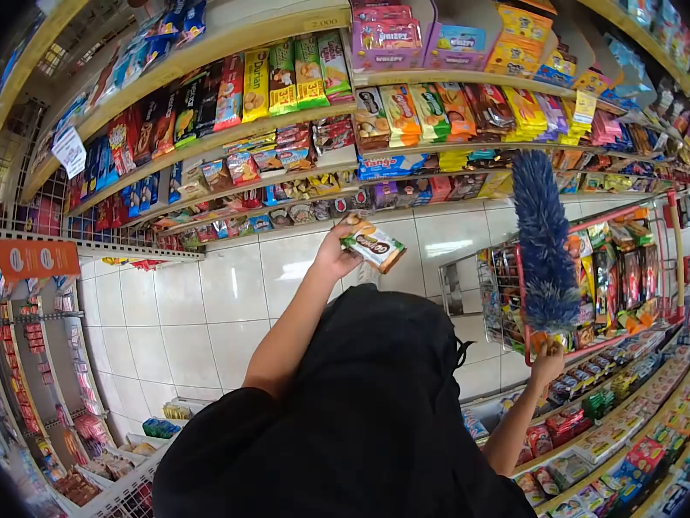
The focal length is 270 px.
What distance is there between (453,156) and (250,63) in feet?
2.056

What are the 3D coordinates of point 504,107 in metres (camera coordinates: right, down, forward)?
(0.355, -0.341, 0.447)

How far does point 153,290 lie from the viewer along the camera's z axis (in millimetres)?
1333

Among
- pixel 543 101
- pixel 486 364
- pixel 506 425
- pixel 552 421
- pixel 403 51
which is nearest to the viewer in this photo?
pixel 403 51

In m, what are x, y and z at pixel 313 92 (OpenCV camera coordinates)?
(-0.056, -0.287, 0.395)

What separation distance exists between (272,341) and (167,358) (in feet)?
4.884

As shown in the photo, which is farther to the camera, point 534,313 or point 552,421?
point 552,421

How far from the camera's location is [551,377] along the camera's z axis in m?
0.398

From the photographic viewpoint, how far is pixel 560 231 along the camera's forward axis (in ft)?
1.423

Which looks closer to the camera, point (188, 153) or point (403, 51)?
point (403, 51)

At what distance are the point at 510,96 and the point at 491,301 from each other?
1.883ft

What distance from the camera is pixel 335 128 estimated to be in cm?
64.6

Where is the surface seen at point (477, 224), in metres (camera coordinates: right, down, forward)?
(0.677, -0.176, 1.243)

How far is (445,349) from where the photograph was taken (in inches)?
16.24

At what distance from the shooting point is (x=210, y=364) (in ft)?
4.244

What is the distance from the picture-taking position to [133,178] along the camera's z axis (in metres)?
0.475

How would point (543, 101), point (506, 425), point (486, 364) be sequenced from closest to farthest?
point (506, 425), point (543, 101), point (486, 364)

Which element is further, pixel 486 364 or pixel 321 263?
pixel 486 364

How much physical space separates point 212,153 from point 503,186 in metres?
1.132

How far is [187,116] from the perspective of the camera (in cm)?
41.8

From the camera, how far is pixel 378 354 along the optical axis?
33.3 cm

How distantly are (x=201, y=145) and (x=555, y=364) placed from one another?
0.875 metres

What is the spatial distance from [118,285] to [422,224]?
1981 millimetres
